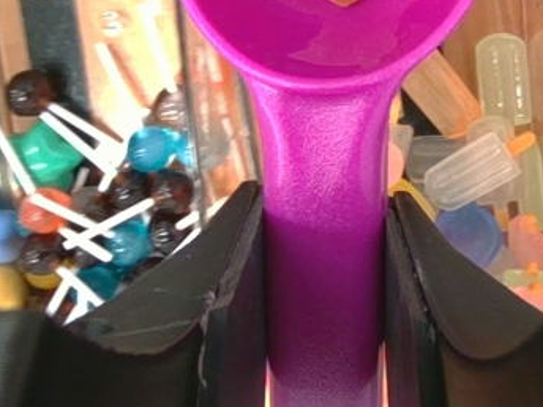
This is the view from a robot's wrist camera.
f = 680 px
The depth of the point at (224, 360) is 7.7cm.
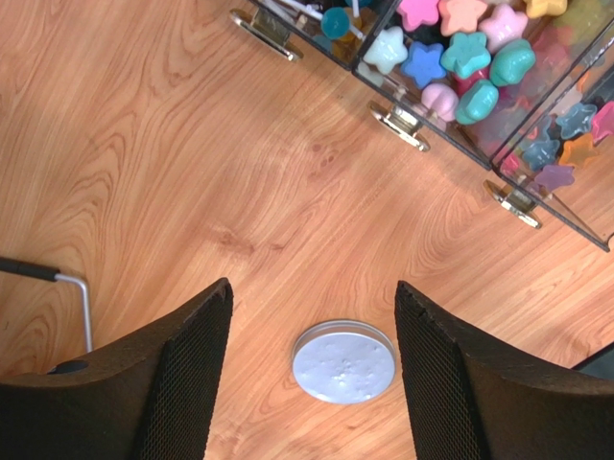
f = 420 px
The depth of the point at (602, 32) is 16.5cm.
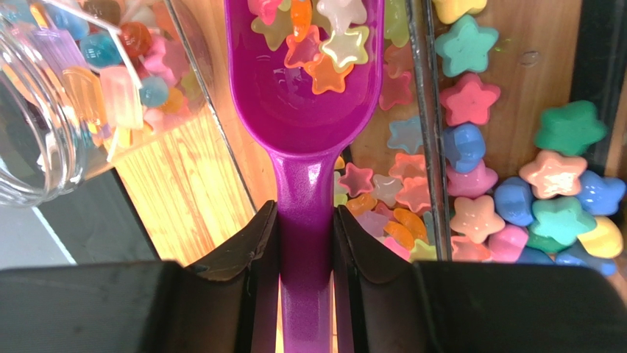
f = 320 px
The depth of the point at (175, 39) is 16.0cm.
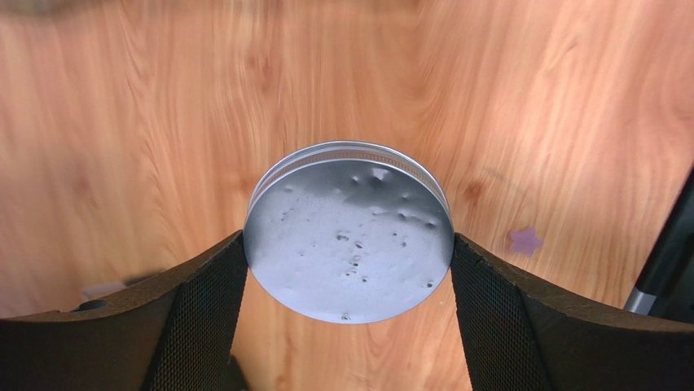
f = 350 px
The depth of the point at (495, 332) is 10.1cm.
